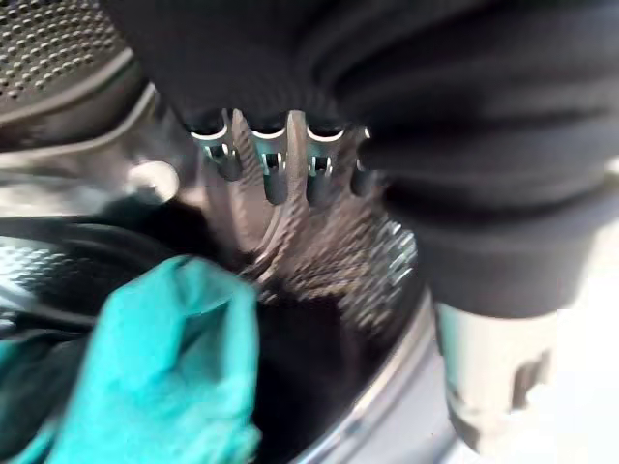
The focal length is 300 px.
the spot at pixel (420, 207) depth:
9.3 centimetres.
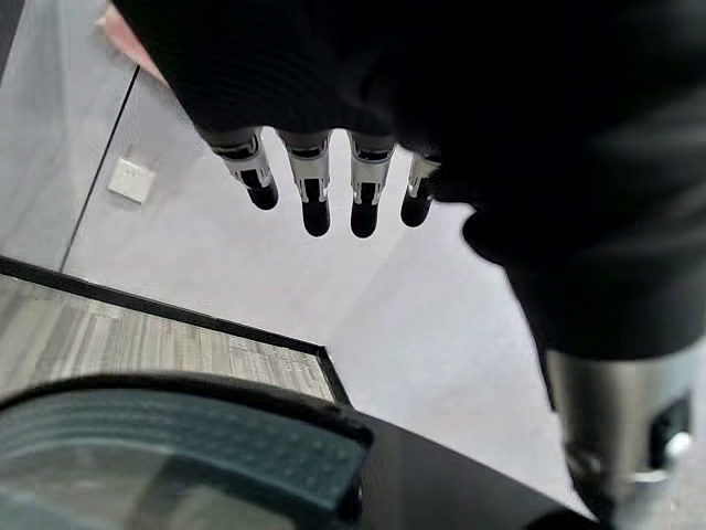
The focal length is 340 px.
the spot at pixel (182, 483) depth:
9.8 centimetres.
